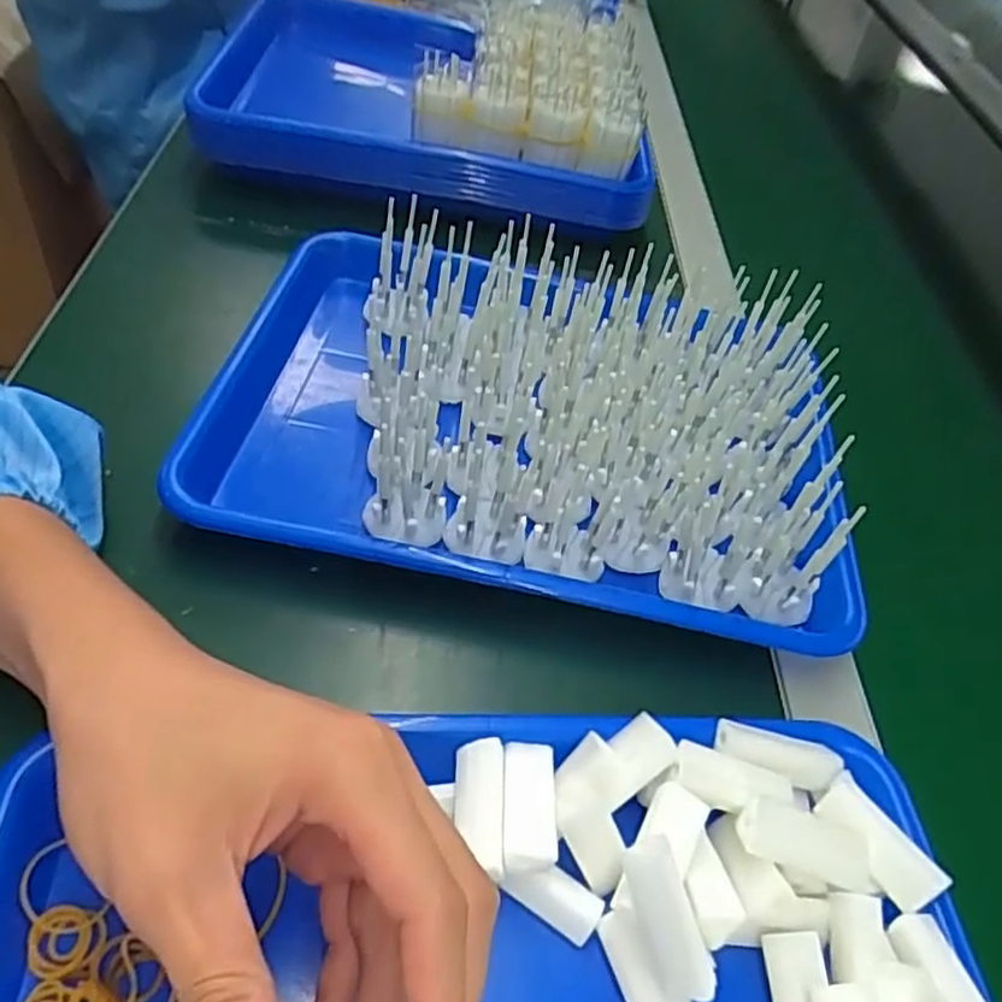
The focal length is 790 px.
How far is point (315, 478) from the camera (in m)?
0.38
